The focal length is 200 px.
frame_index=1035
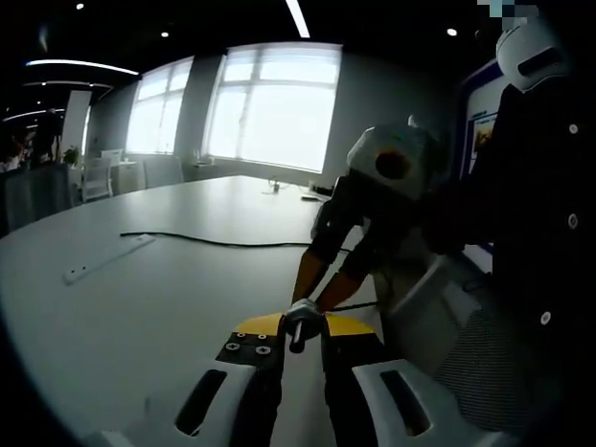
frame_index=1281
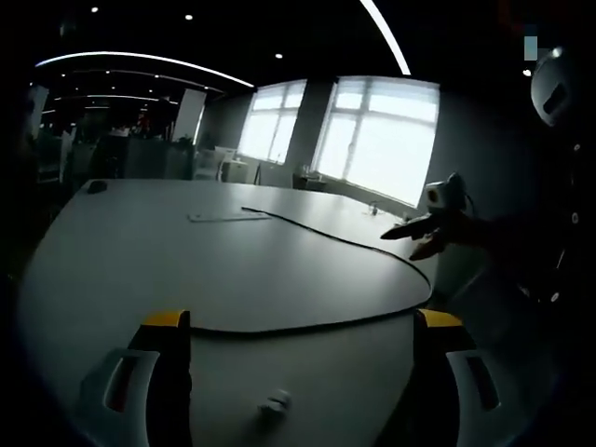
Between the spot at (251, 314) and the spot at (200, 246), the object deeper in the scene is the spot at (200, 246).
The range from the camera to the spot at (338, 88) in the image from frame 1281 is 272 centimeters.
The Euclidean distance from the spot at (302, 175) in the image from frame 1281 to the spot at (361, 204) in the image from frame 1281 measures 124 centimeters.
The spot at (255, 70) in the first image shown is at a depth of 218 centimeters.
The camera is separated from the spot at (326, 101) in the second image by 285 centimeters.
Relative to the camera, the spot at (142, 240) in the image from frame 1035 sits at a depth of 43 centimeters.
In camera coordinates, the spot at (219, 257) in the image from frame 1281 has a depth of 36 centimeters.
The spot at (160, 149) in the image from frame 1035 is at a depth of 286 centimeters.
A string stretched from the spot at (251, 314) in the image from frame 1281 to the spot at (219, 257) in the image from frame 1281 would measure 16 centimeters.
